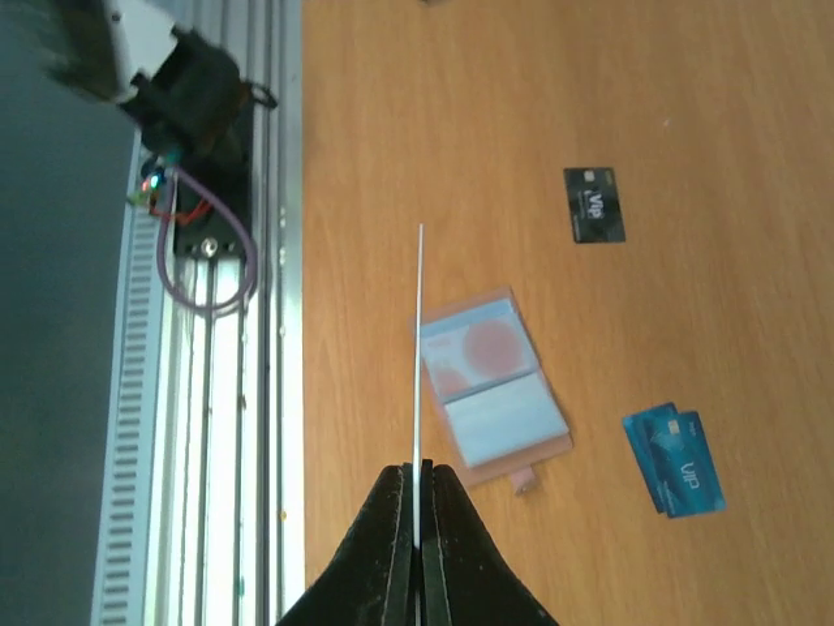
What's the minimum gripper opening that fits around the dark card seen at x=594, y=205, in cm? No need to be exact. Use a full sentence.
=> The estimated width of the dark card seen at x=594, y=205 is 5 cm.
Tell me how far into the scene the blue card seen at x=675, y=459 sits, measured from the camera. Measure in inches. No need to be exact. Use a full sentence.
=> Relative to the camera, the blue card seen at x=675, y=459 sits at a depth of 18 in.
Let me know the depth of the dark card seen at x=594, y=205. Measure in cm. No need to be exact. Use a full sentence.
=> In camera coordinates, the dark card seen at x=594, y=205 has a depth of 52 cm.
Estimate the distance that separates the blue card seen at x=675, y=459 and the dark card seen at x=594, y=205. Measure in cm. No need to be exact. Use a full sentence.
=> The distance from the blue card seen at x=675, y=459 to the dark card seen at x=594, y=205 is 25 cm.
